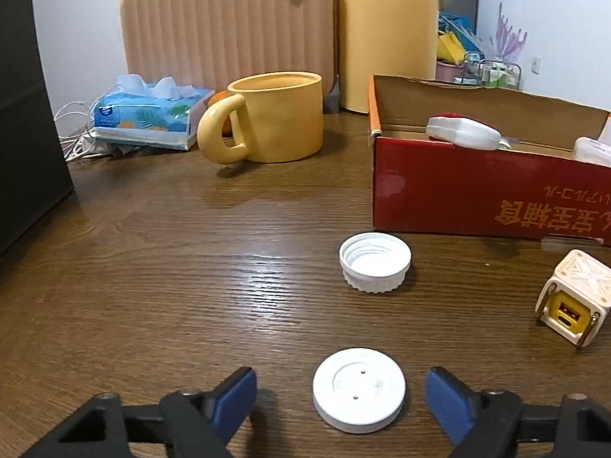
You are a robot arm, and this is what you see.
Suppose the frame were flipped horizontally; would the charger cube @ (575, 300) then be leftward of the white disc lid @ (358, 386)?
yes
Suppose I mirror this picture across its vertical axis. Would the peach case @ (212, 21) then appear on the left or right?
right
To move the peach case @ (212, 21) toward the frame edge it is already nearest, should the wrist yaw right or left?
right
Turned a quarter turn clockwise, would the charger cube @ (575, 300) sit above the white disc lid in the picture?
no
